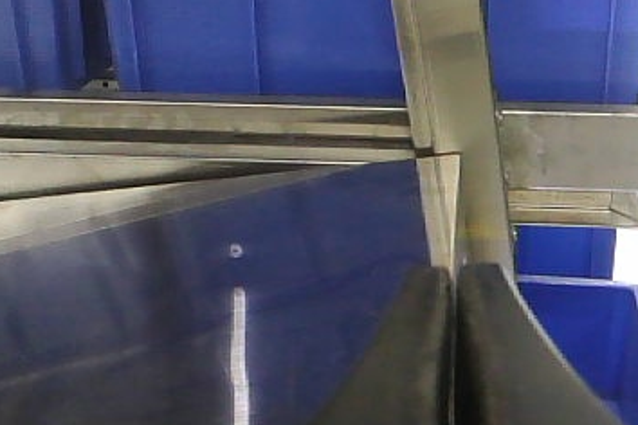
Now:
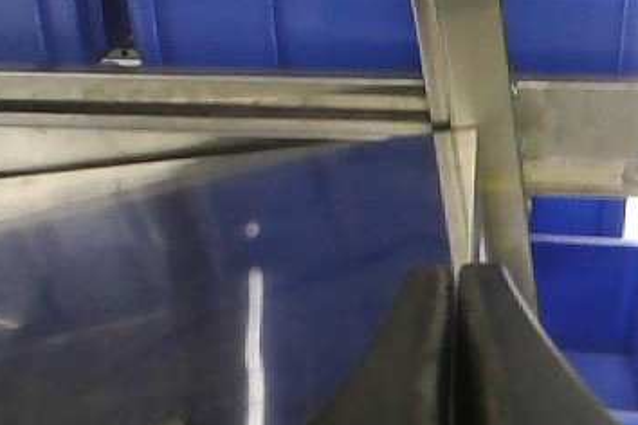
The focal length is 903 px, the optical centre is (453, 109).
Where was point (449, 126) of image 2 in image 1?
[432, 152]
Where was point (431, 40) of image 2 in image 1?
[414, 64]
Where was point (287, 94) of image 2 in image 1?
[268, 121]
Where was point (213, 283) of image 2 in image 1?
[185, 304]
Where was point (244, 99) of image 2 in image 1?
[224, 126]
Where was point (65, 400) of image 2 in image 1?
[25, 420]
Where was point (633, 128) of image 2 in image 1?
[618, 158]
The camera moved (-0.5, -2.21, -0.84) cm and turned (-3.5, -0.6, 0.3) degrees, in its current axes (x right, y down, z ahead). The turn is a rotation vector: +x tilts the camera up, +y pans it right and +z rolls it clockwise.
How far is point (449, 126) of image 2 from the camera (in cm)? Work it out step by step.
Match in image 1: (432, 152)
Lens distortion: small
With the camera's turn undone = (432, 152) rotated by (3.5, 0.6, -0.3) degrees = (442, 97)
Disparity in y = 97 − 126 = -29 px
Pixels from centre = 97 − 109 = -12 px
Depth = (focal length × move down − pixels from centre × move ahead) / disparity = (903 × (-2.21) − (-12) × (-0.84)) / (-29) = (-1995.63 − 10.08) / (-29) = -2005.71 / (-29) = 69.2 cm
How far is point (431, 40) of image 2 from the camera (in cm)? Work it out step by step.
Match in image 1: (414, 64)
Lens distortion: small
With the camera's turn undone = (414, 64) rotated by (3.5, 0.6, -0.3) degrees = (423, 9)
Disparity in y = 9 − 40 = -31 px
Pixels from centre = 9 − 109 = -100 px
Depth = (focal length × move down − pixels from centre × move ahead) / disparity = (903 × (-2.21) − (-100) × (-0.84)) / (-31) = (-1995.63 − 84) / (-31) = -2079.63 / (-31) = 67.1 cm
